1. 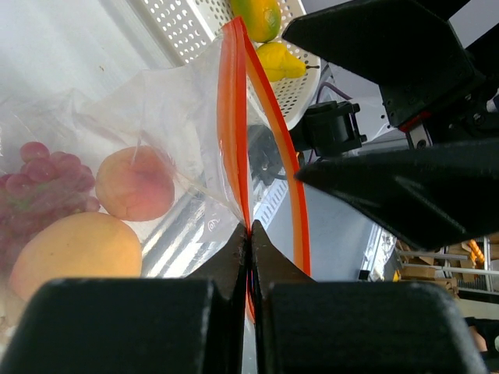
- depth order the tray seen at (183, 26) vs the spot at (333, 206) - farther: The spot at (333, 206)
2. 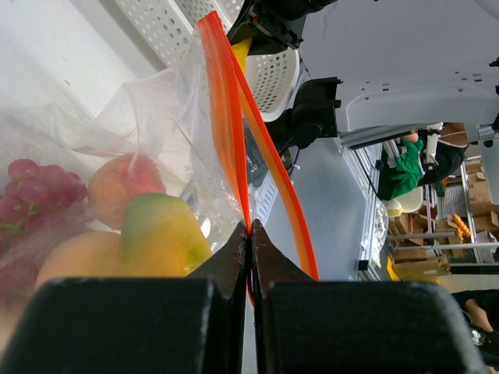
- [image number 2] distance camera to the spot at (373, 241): 93 centimeters
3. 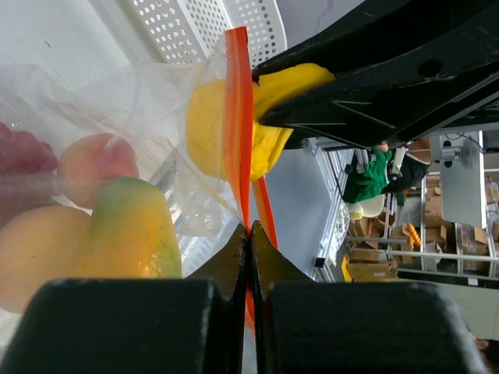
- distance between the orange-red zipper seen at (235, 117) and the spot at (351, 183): 140 centimeters
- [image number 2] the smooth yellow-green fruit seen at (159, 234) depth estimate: 19 centimeters
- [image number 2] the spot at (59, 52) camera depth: 29 centimeters
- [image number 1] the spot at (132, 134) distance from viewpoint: 34 centimeters
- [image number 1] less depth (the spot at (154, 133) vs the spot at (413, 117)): The spot at (413, 117)
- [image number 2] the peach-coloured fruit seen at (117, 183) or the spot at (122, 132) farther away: The spot at (122, 132)
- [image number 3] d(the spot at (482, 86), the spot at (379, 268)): 427 centimeters
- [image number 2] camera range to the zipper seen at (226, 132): 13 centimeters
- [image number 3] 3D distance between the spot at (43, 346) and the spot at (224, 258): 7 centimeters
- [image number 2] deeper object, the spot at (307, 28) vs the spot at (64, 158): The spot at (307, 28)
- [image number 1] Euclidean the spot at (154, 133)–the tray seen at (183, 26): 14 centimeters
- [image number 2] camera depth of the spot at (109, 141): 31 centimeters
